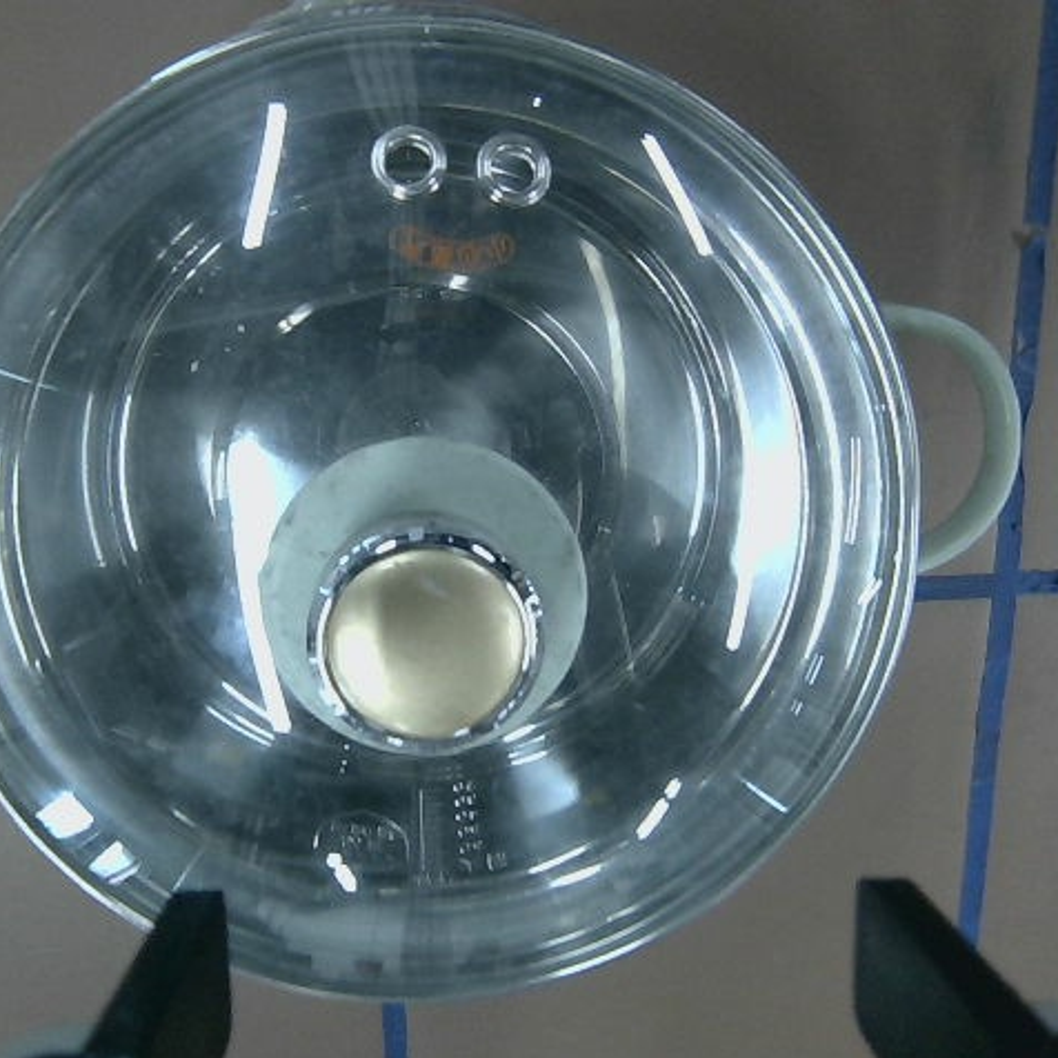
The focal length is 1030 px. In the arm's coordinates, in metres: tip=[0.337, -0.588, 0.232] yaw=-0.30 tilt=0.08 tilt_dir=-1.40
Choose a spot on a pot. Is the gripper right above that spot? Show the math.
Pot: at (416, 554)
Where the gripper would land: (467, 574)
Offset right in the picture ≈ -0.017 m
Offset up in the picture ≈ 0.048 m
Picture right, in the arm's axes = (cos(yaw), sin(yaw)) = (cos(-0.30), sin(-0.30)) = (0.955, -0.296)
Picture up, in the arm's axes = (-sin(yaw), cos(yaw)) = (0.296, 0.955)
Move = offset right × picture right + offset up × picture up = -0.017 × (0.955, -0.296) + 0.048 × (0.296, 0.955) = (-0.002, 0.051) m
Target = tip + move = (0.337, -0.588) + (-0.002, 0.051) = (0.335, -0.537) m
Distance to move = √((-0.002)² + 0.051²) = 0.051 m
Lined up (within 0.02 m)? 0.051 ≥ 0.02, so no
